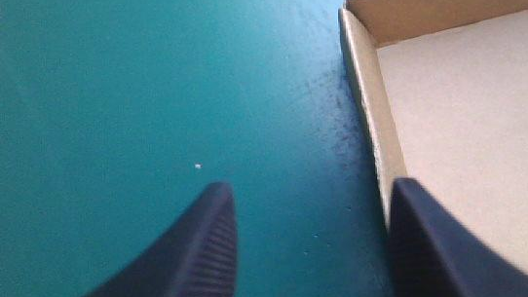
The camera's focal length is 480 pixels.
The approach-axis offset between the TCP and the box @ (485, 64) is 23 cm.
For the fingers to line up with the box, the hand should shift 13 cm to the right.
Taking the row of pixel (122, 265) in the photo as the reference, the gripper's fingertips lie above it.
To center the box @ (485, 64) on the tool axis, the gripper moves 13 cm to the right and 3 cm down.
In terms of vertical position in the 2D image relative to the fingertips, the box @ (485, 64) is further up.
